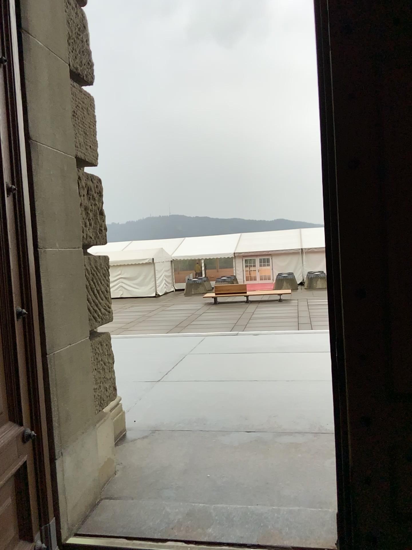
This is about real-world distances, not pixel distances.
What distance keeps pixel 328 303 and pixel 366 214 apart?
0.40m

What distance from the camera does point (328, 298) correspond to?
1.94 metres

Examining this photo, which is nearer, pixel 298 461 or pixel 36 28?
pixel 36 28

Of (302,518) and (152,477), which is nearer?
(302,518)

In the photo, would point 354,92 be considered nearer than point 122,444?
Yes

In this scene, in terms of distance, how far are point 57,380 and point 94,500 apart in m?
0.88

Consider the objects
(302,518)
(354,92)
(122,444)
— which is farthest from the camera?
(122,444)

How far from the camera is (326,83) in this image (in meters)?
1.88

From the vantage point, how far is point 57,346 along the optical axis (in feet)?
7.45

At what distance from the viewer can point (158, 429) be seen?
3.70 metres

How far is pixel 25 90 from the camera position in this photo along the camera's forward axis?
2078 millimetres

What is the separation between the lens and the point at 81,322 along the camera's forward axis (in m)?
2.56

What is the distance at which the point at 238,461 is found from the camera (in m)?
3.03

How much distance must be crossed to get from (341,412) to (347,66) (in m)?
1.40

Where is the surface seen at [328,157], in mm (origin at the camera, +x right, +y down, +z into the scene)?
(503, -482, 1895)

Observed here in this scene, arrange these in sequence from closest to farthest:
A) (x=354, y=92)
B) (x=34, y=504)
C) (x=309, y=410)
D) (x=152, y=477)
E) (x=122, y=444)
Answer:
(x=354, y=92)
(x=34, y=504)
(x=152, y=477)
(x=122, y=444)
(x=309, y=410)

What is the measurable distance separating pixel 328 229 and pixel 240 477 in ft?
5.67

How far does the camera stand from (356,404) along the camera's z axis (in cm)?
188

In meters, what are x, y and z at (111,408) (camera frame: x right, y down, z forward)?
(-0.66, 0.93, 3.17)

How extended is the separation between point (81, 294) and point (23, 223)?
0.69 metres

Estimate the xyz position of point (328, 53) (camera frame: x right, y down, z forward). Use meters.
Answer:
(0.49, -0.89, 1.86)

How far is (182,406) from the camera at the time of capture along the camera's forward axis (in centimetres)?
416

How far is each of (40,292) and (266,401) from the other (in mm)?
2577
